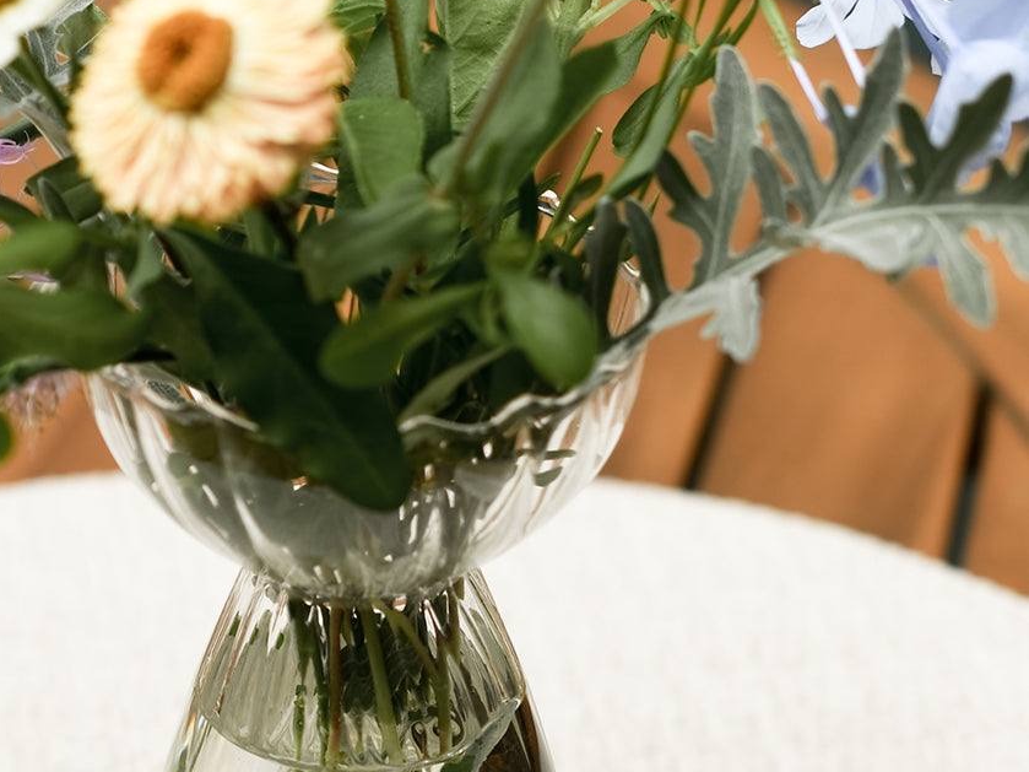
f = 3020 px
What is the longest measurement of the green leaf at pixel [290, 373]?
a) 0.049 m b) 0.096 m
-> a)
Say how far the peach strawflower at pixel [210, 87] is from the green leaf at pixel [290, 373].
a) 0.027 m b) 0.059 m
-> b)
